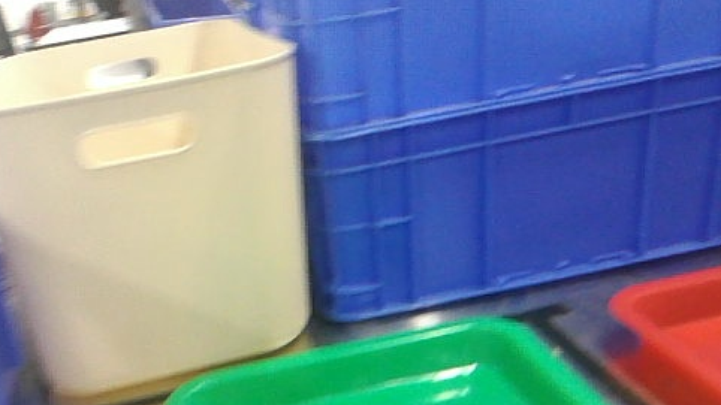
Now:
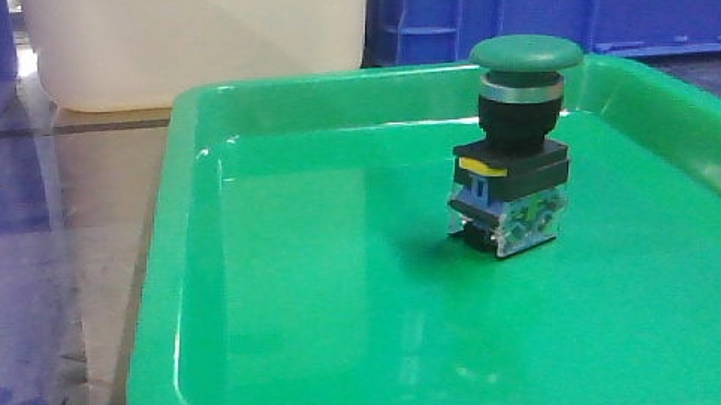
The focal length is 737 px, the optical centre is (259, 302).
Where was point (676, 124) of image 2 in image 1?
[556, 399]
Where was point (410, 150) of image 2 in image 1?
out of view
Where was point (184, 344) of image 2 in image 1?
out of view
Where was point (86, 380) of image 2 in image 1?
out of view
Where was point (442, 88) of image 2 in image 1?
[375, 361]
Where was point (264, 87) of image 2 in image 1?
[233, 380]
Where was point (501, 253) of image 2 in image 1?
out of view
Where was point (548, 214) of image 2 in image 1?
out of view
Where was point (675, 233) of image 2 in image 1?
out of view
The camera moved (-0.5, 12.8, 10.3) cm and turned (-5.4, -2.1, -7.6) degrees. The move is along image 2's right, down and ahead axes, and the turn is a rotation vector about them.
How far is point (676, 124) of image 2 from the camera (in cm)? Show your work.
In image 1: (556, 399)
Lens distortion: small
With the camera's turn undone = (556, 399) rotated by (5.4, 2.1, 7.6) degrees = (573, 370)
Shift in y = 370 − 124 = 246 px
Pixels from centre = 370 − 302 = 68 px
Depth = (focal length × move down − pixels from centre × move ahead) ÷ shift = (737 × 12.8 − 68 × 10.3) ÷ 246 = (9433.6 − 700.4) ÷ 246 = 8733.2 ÷ 246 = 35.5 cm
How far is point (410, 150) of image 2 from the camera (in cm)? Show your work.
In image 1: out of view, so can't triangulate
Depth by eye ≈ 39.4 cm
